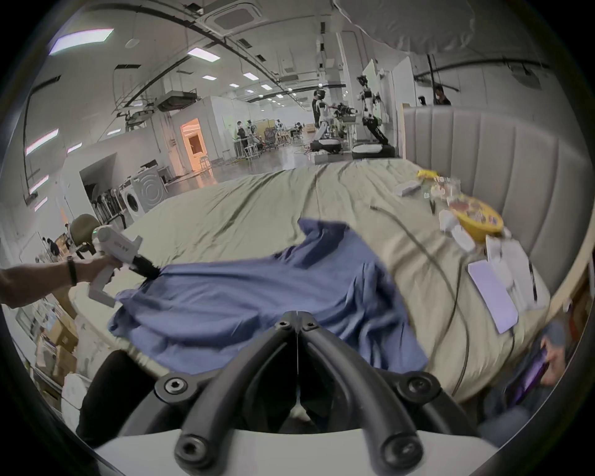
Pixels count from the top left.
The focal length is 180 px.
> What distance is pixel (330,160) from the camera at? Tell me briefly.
It's about 127.6in away.
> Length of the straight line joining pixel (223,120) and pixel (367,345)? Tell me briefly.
It comes to 311.3in.
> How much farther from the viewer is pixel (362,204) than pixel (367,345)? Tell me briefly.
Estimated 13.5in.
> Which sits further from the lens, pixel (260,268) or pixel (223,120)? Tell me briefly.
Pixel (223,120), it's more distant.
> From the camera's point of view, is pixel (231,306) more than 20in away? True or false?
False.
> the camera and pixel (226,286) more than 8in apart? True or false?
True.
